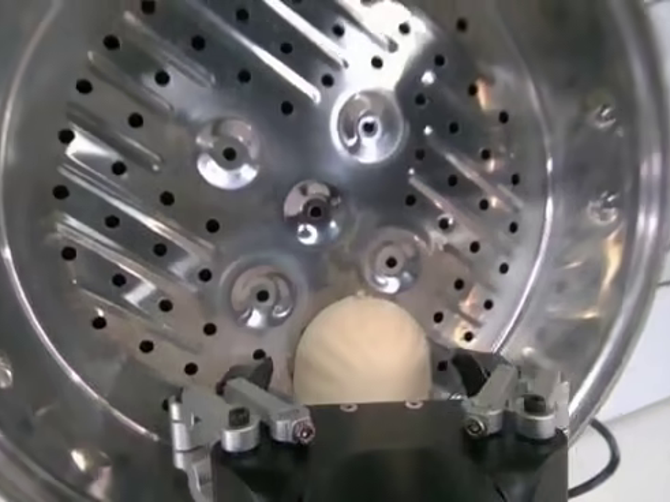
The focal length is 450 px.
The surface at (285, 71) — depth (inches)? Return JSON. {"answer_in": 8.5}
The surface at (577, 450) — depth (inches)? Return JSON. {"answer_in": 17.8}
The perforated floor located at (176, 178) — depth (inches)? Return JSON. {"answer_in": 8.4}
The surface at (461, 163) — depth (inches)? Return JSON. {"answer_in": 9.7}
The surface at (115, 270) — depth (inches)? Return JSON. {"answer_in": 8.5}
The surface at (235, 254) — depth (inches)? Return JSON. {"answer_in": 8.9}
